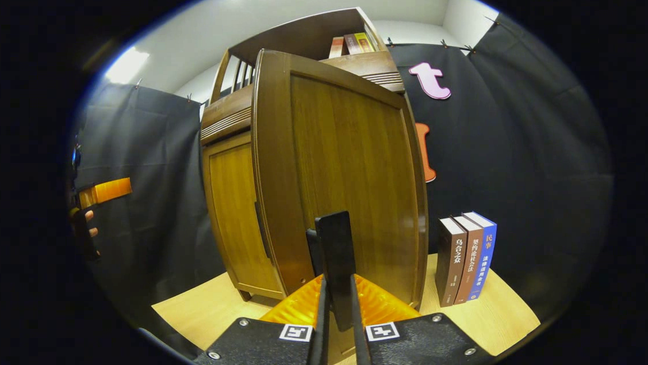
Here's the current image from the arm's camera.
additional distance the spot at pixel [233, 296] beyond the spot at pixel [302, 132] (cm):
37
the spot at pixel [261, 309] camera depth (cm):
47
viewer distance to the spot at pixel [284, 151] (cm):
17
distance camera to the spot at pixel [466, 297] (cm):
31
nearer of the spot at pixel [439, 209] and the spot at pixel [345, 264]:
spot at pixel [345, 264]
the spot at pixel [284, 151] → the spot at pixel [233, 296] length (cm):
76
